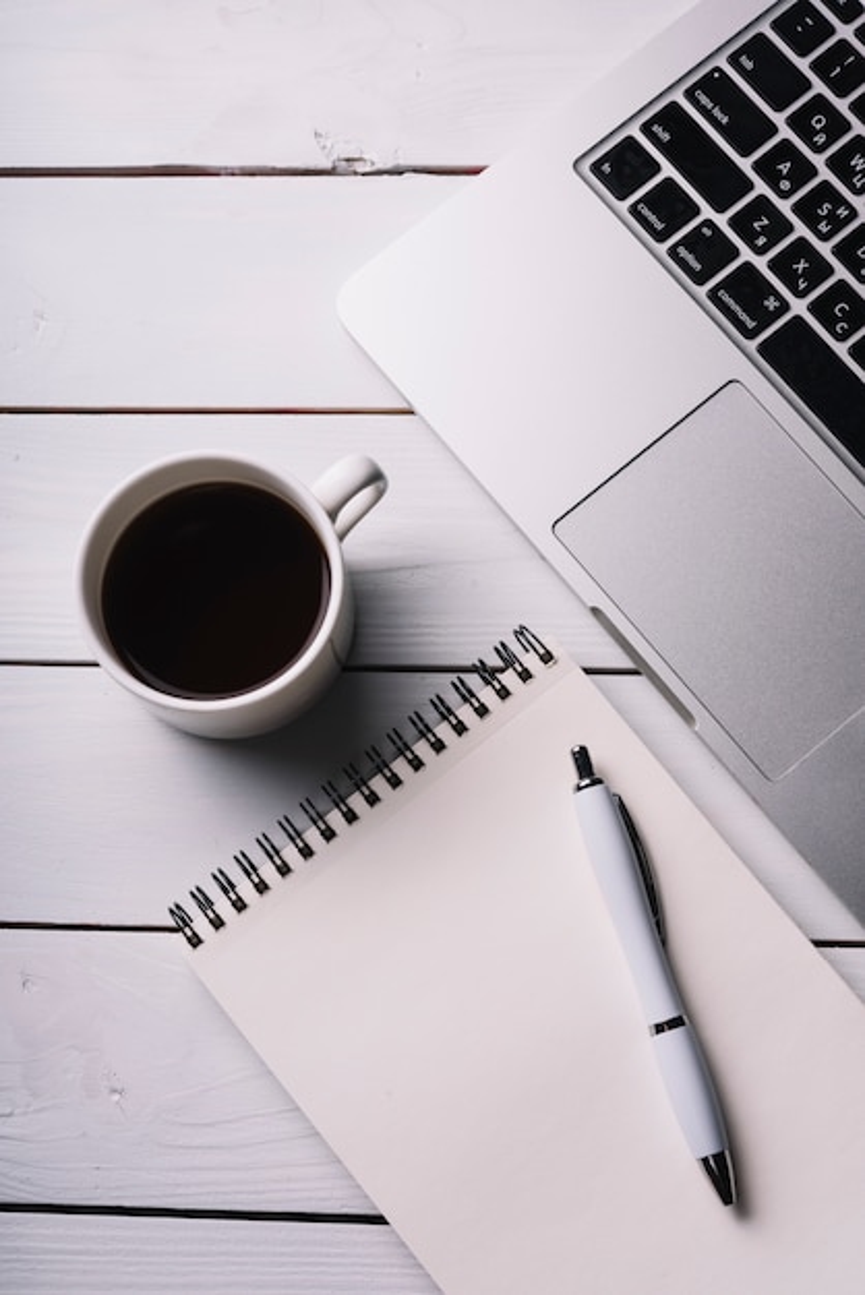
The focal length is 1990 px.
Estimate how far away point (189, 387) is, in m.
0.660
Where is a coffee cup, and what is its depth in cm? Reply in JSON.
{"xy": [222, 586], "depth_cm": 61.6}
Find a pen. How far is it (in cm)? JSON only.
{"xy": [650, 971], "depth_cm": 61.6}
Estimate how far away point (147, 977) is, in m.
0.642
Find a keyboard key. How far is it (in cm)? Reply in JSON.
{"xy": [698, 158], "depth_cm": 62.0}
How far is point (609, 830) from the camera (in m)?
0.621
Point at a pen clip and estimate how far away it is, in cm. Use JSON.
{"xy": [642, 867], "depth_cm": 62.7}
